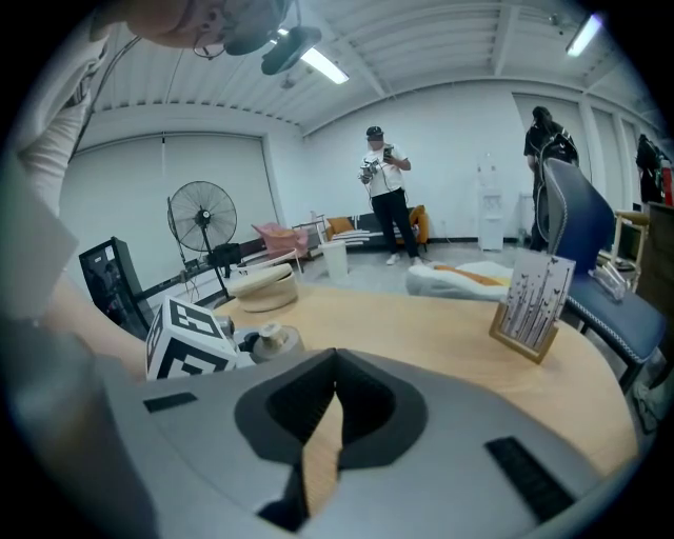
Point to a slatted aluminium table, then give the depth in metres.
not found

Point to any container.
(269, 340)

Find the distance between the spot at pixel (314, 172) and the spot at pixel (331, 164). Use metres.
about 0.47 metres

